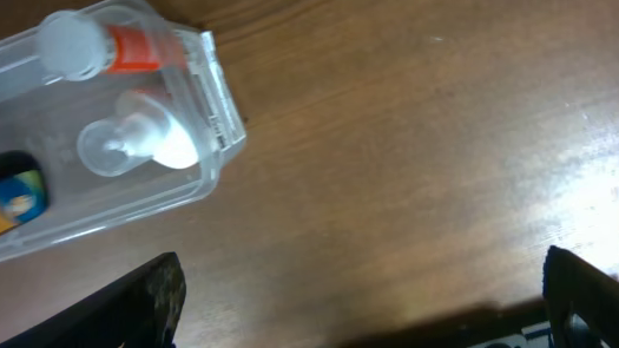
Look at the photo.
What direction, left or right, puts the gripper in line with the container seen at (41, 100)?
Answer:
left
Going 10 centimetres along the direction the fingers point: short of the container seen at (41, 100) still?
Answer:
yes
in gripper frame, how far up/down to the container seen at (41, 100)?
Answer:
down by 4.6 centimetres
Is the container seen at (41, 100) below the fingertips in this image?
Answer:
no
